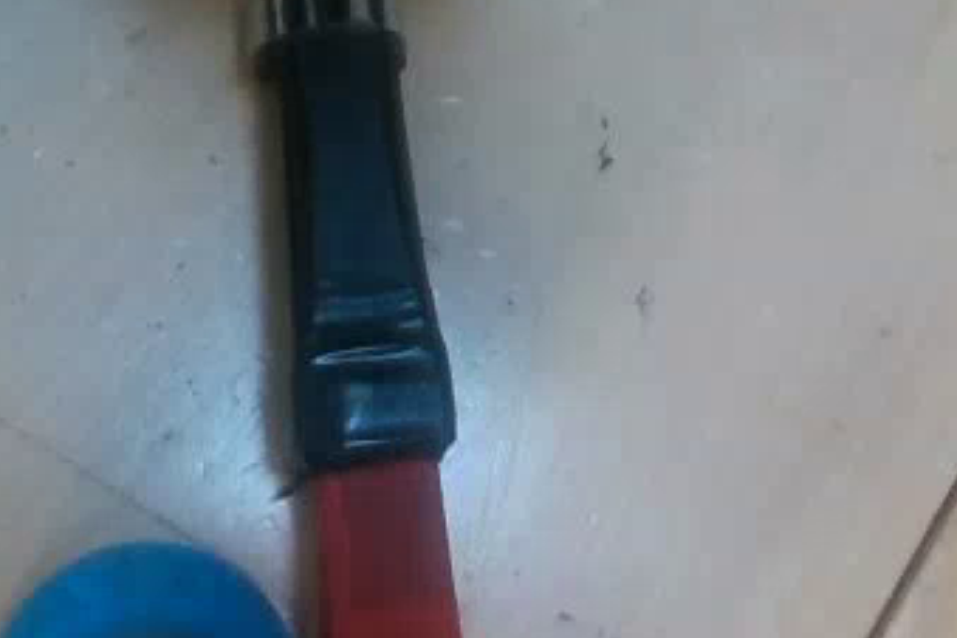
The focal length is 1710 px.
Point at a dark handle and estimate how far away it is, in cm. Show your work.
Position in the image: (368, 359)
Edge pixels: (325, 28), (380, 459)
Size in the image = √((380 - 325)² + (459 - 28)²) = 434 px
True size ≈ 7.1 cm
Depth = focal length · true size / size in the image = 1710 · 7.1 / 434 = 28.0 cm
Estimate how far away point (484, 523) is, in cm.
29.0
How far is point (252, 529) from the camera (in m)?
0.286
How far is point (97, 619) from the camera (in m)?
0.260
